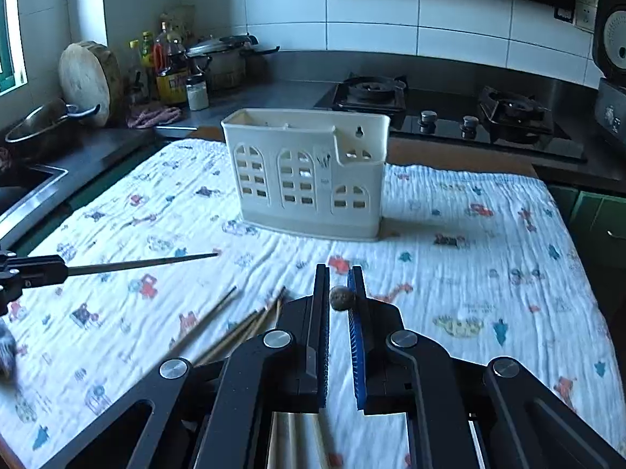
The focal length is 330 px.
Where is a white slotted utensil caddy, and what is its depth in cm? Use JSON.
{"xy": [306, 169], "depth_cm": 37.6}
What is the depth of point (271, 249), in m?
0.403
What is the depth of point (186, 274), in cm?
35.7
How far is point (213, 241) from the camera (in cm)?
41.1
